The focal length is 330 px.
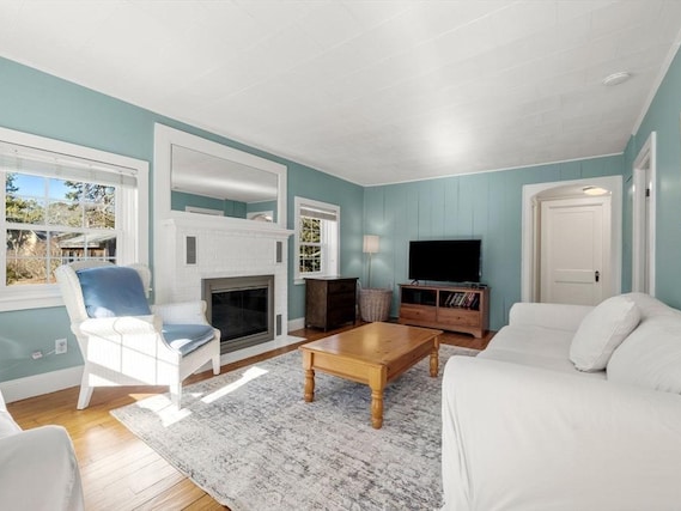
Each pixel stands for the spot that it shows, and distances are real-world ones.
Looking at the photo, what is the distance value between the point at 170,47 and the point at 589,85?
2973mm

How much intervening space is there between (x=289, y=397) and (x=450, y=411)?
1.56 meters

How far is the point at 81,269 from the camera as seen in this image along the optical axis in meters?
2.40

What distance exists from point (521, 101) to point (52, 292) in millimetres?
4035

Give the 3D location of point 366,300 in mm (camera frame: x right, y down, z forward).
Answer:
(433, 736, 5336)

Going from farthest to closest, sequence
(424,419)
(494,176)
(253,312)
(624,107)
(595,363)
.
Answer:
(494,176) → (253,312) → (624,107) → (424,419) → (595,363)

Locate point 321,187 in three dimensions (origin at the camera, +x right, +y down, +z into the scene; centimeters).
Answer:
(-29, -106, 511)

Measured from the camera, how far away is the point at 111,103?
110 inches

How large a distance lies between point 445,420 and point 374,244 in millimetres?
4500

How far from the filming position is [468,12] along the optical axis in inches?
68.7

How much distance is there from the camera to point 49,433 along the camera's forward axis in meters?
0.76

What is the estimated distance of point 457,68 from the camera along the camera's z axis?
226 centimetres

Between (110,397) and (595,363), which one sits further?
(110,397)

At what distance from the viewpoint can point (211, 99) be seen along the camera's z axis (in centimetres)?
283

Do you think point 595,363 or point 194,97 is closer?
point 595,363

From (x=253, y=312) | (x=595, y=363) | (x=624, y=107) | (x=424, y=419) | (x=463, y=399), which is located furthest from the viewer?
(x=253, y=312)

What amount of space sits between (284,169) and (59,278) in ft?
9.14

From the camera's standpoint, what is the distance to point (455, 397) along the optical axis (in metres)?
1.19

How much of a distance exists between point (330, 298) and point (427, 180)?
2.55m

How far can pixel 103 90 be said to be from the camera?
2.70 metres

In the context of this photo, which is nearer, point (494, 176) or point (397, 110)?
point (397, 110)

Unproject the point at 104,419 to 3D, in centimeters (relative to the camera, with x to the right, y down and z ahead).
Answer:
(-151, 105, 213)

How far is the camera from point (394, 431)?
200 centimetres
